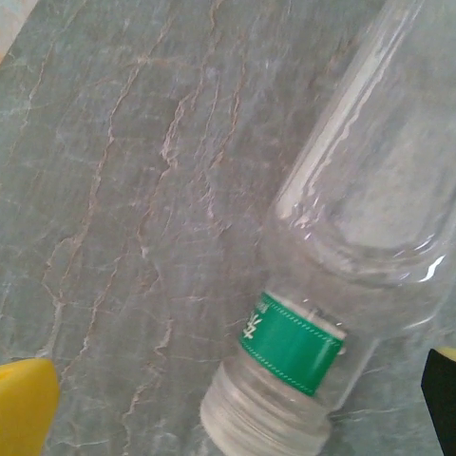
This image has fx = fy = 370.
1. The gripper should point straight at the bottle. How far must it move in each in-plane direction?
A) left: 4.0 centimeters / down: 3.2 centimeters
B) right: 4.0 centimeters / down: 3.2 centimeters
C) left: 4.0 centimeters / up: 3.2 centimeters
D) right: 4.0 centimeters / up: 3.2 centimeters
D
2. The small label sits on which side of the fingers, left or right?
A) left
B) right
B
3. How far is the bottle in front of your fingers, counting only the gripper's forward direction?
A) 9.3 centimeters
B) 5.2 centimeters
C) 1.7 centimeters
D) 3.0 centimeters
D
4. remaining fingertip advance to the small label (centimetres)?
1.3 centimeters
